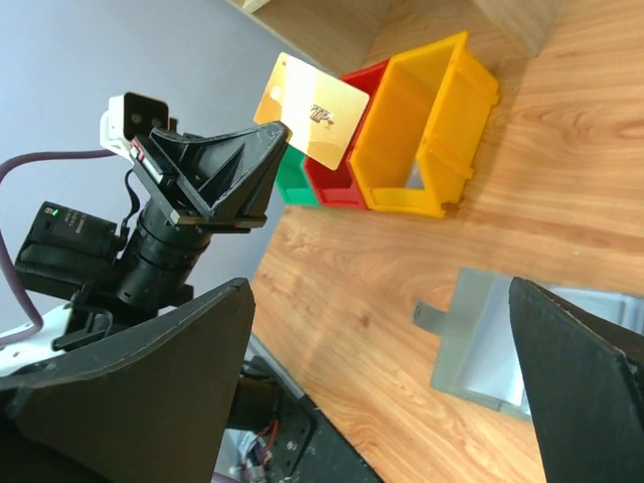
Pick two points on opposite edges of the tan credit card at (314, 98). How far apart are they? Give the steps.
Real size ≈ 5.3 cm
Edge pixels: (291, 144), (327, 74)
Apparent size = sqrt((327 - 291)^2 + (144 - 74)^2) = 79 px
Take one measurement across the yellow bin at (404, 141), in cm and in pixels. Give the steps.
Real size ≈ 19.0 cm
Edge pixels: (395, 212), (456, 34)
Apparent size = sqrt((456 - 395)^2 + (212 - 34)^2) = 188 px
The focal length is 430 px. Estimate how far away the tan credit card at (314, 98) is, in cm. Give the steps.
Depth = focal length * real size / apparent size = 430 * 5.3 / 79 = 28.8 cm
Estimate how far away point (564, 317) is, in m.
0.10
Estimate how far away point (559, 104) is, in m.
0.40
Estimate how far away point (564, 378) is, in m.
0.10
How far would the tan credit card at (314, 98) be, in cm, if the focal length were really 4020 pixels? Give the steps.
Depth = focal length * real size / apparent size = 4020 * 5.3 / 79 = 269.7 cm
